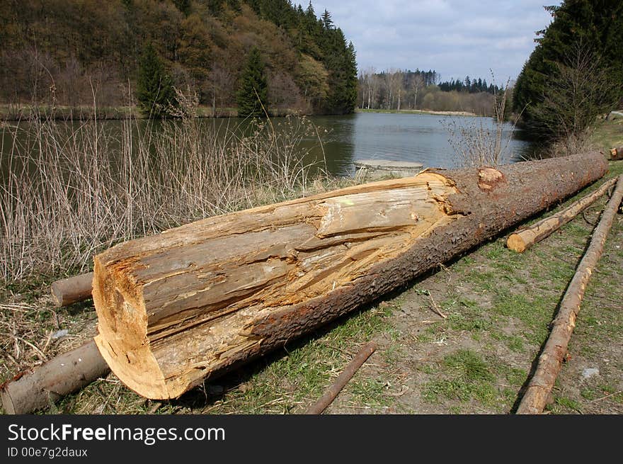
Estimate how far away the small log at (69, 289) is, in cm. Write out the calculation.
Edges: (51, 295), (92, 285)
Physical size ≈ 29.1 cm
Size in pixels = √((92 - 51)² + (295 - 285)²) = 42 px
Focal length ≈ 400 px
Depth = focal length · physical size / size in pixels = 400 · 29.1 / 42 = 277.1 cm
